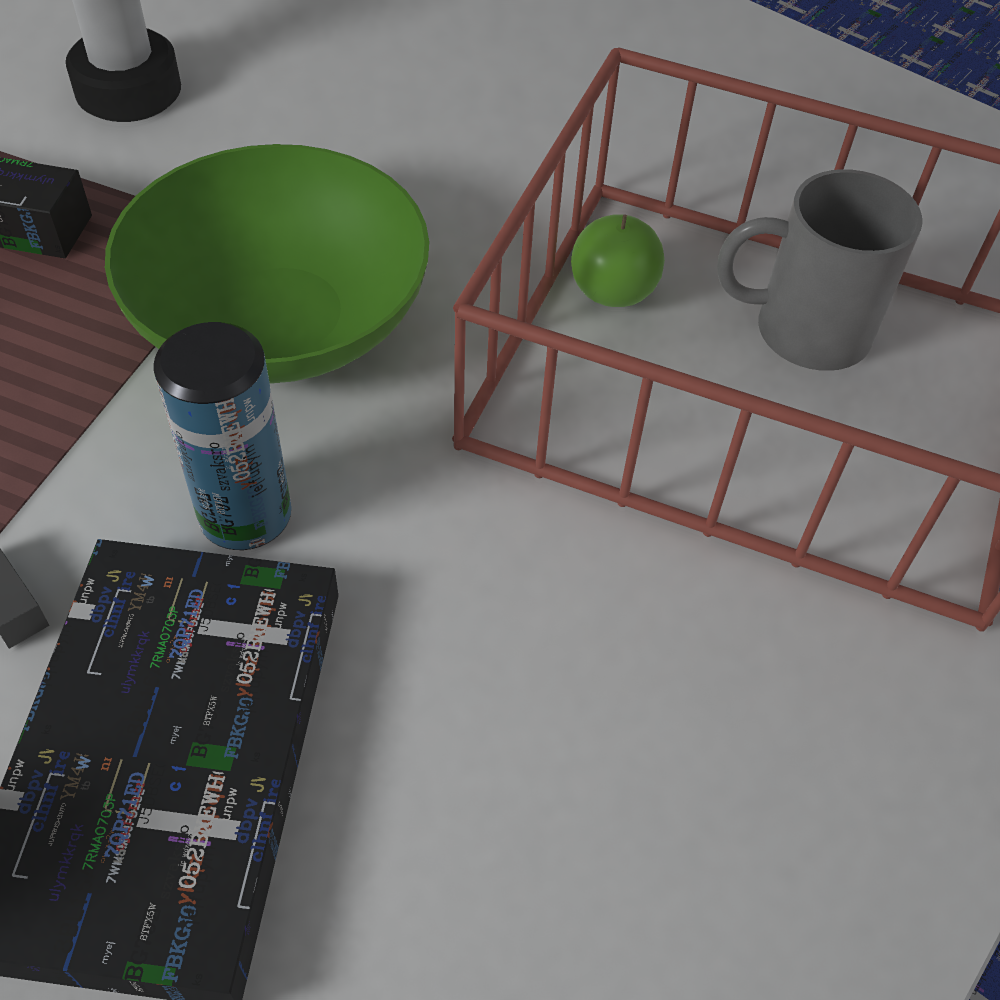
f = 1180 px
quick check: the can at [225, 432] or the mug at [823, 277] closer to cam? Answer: can
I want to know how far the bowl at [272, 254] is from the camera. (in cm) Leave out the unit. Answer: 79.5
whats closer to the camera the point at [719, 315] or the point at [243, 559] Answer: point at [243, 559]
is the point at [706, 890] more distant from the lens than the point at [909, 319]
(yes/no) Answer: No
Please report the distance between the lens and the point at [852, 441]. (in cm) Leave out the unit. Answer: 57.7
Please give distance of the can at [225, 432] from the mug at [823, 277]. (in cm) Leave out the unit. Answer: 36.5
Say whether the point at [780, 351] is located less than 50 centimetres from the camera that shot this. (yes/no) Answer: No
